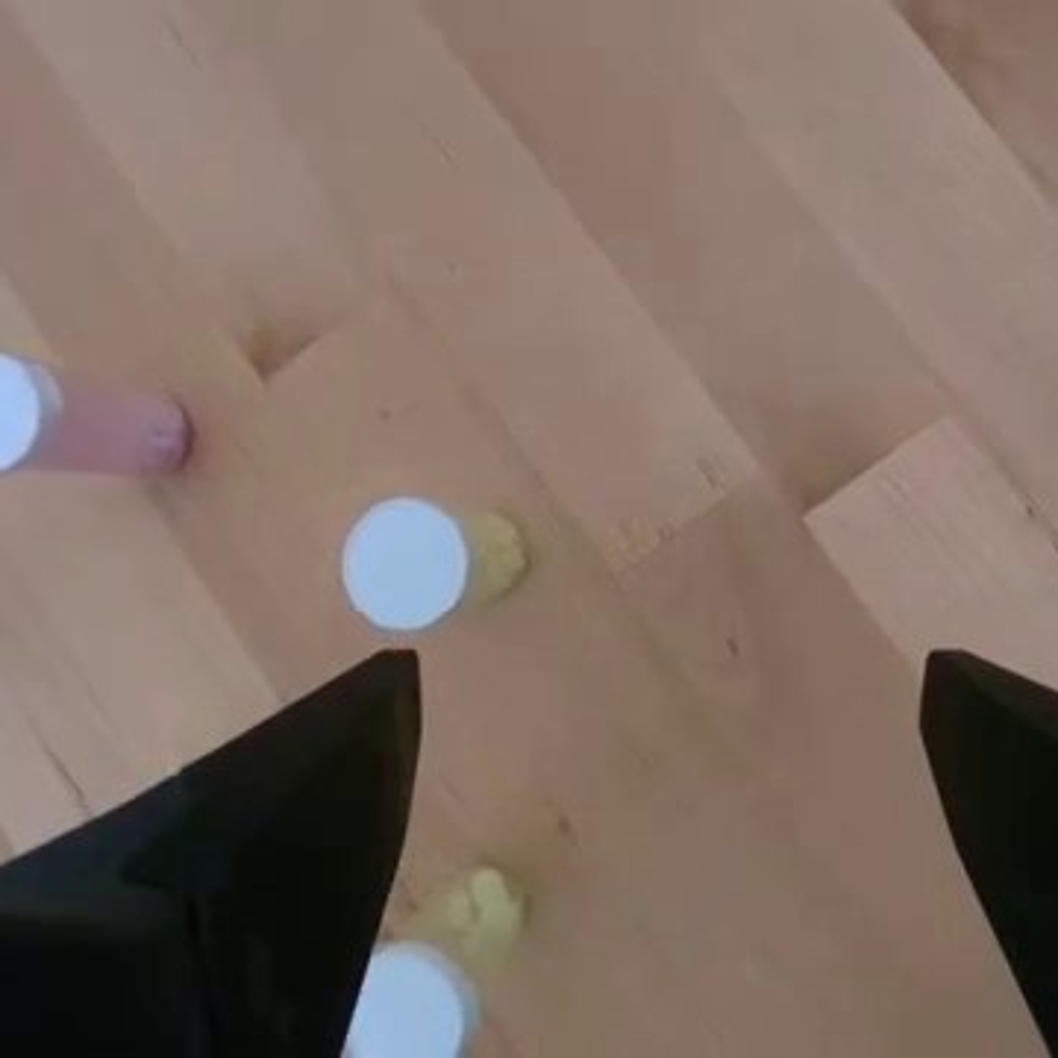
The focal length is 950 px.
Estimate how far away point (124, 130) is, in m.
0.27
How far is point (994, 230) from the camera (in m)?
0.23
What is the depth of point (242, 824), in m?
0.07
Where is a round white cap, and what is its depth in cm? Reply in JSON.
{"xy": [407, 548], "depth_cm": 19.0}
